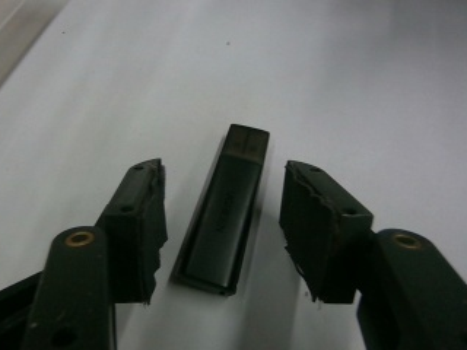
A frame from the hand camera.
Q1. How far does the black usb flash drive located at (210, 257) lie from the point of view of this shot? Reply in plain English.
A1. 0.096 meters from the camera.

